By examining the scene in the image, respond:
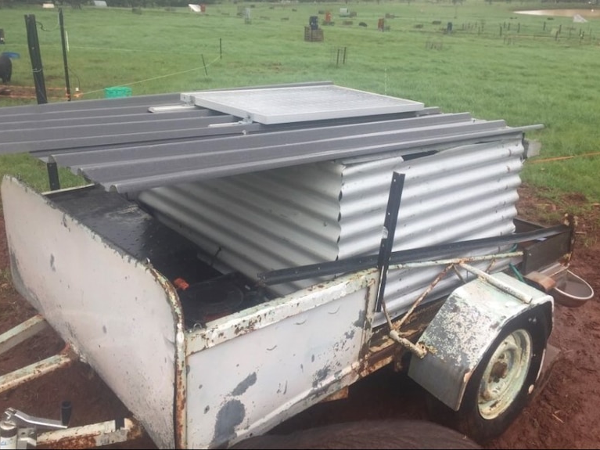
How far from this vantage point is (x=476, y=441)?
3064 mm

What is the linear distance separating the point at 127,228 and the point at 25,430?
4.36ft

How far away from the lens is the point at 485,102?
13040 millimetres

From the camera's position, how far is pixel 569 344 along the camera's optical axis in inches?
173

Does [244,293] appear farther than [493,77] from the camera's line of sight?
No

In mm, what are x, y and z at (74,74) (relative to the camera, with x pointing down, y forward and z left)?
(-3875, 14761, 5813)

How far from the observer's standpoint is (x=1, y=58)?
13.4 m

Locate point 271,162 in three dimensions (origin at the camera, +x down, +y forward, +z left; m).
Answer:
(-0.25, 2.31, 0.12)

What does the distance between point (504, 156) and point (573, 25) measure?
48.9 metres

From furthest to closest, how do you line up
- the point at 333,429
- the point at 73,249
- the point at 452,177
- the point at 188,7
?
1. the point at 188,7
2. the point at 452,177
3. the point at 73,249
4. the point at 333,429

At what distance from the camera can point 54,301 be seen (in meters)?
3.02

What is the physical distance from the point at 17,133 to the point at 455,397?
236cm

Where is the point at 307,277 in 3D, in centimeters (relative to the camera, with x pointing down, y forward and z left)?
(24, 258, -4)

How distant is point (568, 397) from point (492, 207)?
4.39 feet

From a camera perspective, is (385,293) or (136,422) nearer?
(136,422)

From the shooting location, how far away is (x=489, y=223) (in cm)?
367

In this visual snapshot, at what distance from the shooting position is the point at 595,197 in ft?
24.9

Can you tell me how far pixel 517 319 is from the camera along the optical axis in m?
2.95

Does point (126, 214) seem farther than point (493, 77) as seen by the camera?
No

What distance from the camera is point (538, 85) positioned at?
16.3m

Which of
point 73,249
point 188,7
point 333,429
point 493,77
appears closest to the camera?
point 333,429

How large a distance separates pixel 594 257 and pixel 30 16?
624 cm

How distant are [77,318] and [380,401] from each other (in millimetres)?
1798
